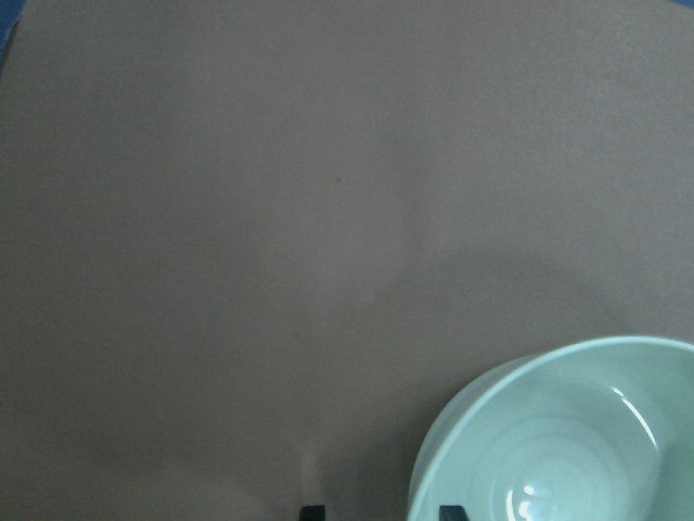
Distance between the spot at x=203, y=259 and the spot at x=236, y=398 please
(in inches)
1.8 inches.
What's the distance to the spot at x=497, y=154 from the camera position in inches?
6.9 inches.
Say whether the spot at x=174, y=303 is located less than 15 inches from the camera that shot this. Yes or no?
Yes.
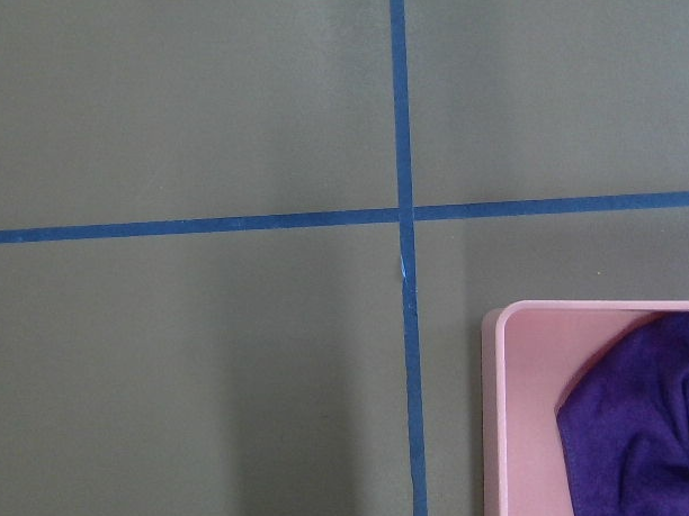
Distance between the spot at x=345, y=279 and the spot at x=563, y=470 please
(in inches)
7.6 inches.
What's the distance to the spot at x=444, y=109 from the camera position in inches?
14.4 inches.
Say whether the spot at x=563, y=470 is located less than 6.5 inches from the camera that shot this. Yes or no?
No.
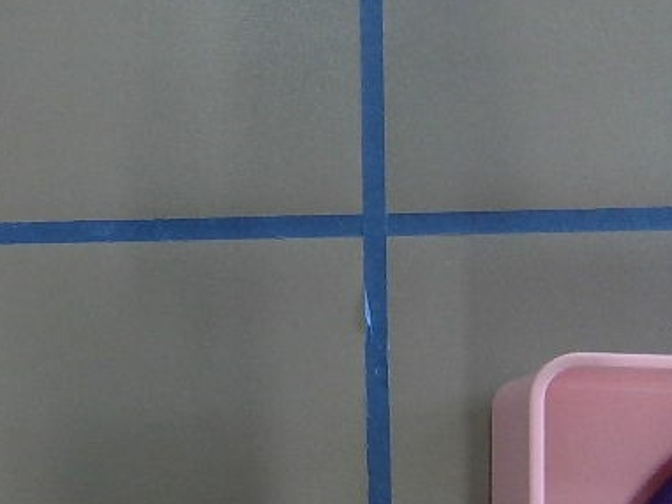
Distance between the spot at x=316, y=207 and the spot at x=369, y=420 please
(in inches)
3.8 inches.
What's the distance to the spot at x=80, y=101 from the camera position in inches?
14.5 inches.
Say whether the spot at x=517, y=175 is located less than 20 inches from the camera that shot this. Yes or no?
Yes.
